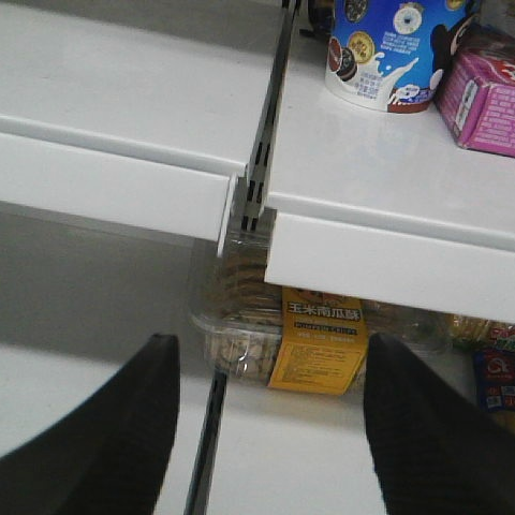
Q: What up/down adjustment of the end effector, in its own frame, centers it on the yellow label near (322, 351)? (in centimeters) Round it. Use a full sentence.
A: The up/down move of the end effector in its own frame that lines it up with the yellow label near (322, 351) is 18 cm down.
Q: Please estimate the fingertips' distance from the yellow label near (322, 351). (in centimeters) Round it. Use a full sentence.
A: The gap from the gripper tips to the yellow label near (322, 351) is around 34 cm.
